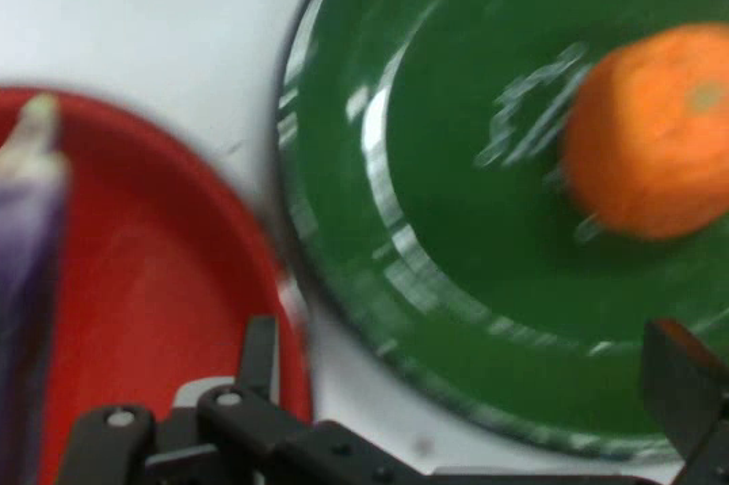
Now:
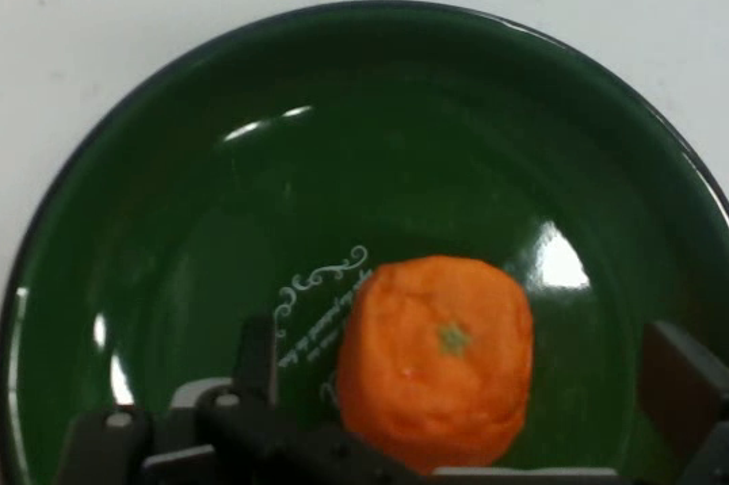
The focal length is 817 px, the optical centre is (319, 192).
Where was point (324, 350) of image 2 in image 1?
[543, 147]
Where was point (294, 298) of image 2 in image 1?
[509, 106]
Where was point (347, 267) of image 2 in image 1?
[555, 72]
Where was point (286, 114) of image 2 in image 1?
out of view
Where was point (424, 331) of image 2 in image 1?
[672, 96]
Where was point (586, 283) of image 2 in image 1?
out of view
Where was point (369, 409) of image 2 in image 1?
[626, 170]
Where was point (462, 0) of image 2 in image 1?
out of view
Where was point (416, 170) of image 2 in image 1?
out of view
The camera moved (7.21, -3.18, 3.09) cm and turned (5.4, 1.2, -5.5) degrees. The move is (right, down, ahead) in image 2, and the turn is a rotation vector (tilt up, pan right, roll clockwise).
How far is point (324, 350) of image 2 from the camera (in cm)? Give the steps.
Same point in image 1: (543, 147)
Lens distortion: small
Without the rotation = (543, 147) rotated by (-5.4, -1.2, 5.5) degrees = (524, 245)
Disparity in x = 524 - 324 = 200 px
Pixels from centre = 524 - 319 = 205 px
Depth = (focal length * move right - pixels from centre * move ahead) / disparity = (817 * 7.21 - 205 * 3.09) / 200 = (5890.57 - 633.45) / 200 = 5257.12 / 200 = 26.3 cm
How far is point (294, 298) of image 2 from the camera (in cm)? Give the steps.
Same point in image 1: (509, 106)
Lens distortion: small
Without the rotation = (509, 106) rotated by (-5.4, -1.2, 5.5) degrees = (494, 201)
Disparity in x = 494 - 294 = 200 px
Pixels from centre = 494 - 319 = 175 px
Depth = (focal length * move right - pixels from centre * move ahead) / disparity = (817 * 7.21 - 175 * 3.09) / 200 = (5890.57 - 540.75) / 200 = 5349.82 / 200 = 26.7 cm
